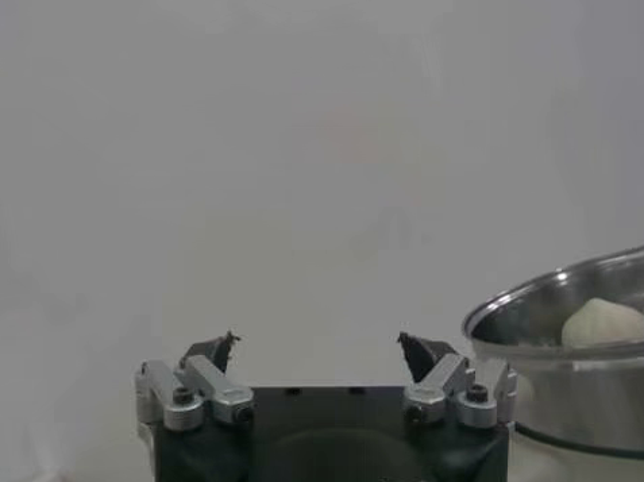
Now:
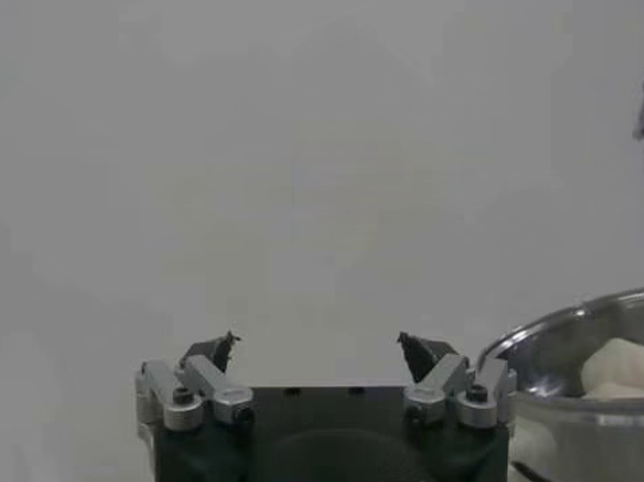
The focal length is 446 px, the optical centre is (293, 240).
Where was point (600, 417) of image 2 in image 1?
[574, 364]
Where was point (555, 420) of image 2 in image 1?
[533, 370]
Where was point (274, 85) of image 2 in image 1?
[265, 58]
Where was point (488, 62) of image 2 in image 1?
[476, 35]
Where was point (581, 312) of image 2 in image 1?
[562, 276]
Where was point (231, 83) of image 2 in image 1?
[222, 56]
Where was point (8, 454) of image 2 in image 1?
[11, 424]
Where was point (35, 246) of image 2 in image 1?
[30, 221]
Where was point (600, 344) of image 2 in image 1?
[579, 305]
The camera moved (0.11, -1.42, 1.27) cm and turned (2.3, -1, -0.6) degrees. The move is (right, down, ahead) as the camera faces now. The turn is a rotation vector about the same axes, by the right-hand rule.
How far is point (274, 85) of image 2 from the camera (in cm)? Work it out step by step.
Match in image 1: (265, 58)
Lens distortion: small
Without the rotation = (265, 58) rotated by (-2.3, 1, 0.6) degrees = (275, 78)
Shift in y = 78 − 85 = -7 px, too small to triangulate
Depth ≈ 63.5 cm
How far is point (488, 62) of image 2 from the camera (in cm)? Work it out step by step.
Match in image 1: (476, 35)
Lens distortion: small
Without the rotation = (476, 35) rotated by (-2.3, 1, 0.6) degrees = (484, 57)
Shift in y = 57 − 62 = -5 px, too small to triangulate
Depth ≈ 66.1 cm
